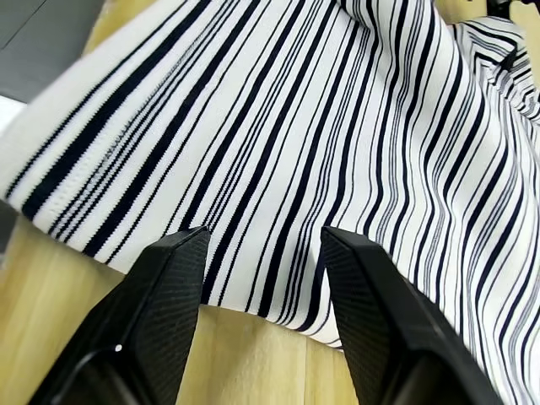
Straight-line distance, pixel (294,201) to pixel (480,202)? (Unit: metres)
Somewhere around 0.141 m.
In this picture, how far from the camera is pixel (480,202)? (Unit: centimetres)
17.3 cm from the camera.
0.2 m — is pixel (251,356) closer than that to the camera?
yes
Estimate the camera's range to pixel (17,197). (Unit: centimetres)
It's about 8.0 cm away.
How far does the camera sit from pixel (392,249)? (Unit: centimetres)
13.5 cm or so.
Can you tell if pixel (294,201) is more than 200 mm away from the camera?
no
